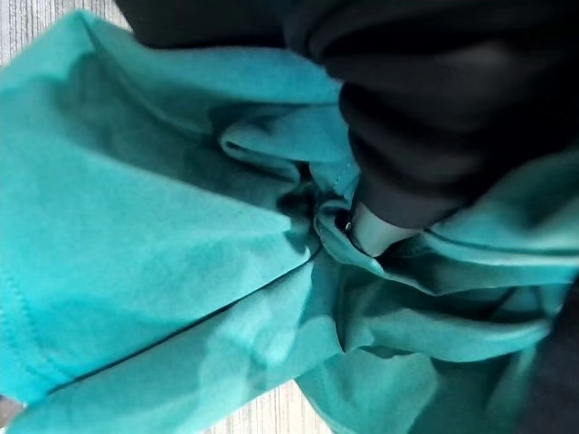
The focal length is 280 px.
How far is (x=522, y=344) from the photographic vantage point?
0.076 meters

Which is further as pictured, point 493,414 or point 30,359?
point 493,414

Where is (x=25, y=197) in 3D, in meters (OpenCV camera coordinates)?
(-0.071, -0.009, 0.074)

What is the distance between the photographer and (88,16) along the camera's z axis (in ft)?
0.244

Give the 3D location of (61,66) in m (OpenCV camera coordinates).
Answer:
(-0.067, -0.047, 0.082)

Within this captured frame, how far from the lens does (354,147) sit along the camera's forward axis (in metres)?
0.075

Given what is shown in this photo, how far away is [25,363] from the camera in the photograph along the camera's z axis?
7.2 centimetres

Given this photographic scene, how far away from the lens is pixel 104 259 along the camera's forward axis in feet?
0.259

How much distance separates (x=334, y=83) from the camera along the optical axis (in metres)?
0.078

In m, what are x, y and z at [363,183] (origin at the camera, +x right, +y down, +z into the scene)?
(0.019, -0.013, 0.076)

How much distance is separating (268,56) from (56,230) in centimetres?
7.3

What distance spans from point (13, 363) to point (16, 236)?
0.032 metres

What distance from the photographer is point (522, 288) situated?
7.9 cm

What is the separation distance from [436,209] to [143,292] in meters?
0.084

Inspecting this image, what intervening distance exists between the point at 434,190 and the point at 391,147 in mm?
16

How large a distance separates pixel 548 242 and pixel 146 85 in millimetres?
111

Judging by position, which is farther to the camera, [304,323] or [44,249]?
[304,323]

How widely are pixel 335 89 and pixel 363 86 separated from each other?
0.019m

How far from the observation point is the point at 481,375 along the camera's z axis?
4.00 inches

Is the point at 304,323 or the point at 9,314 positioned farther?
the point at 304,323

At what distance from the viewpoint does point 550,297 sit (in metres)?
0.069
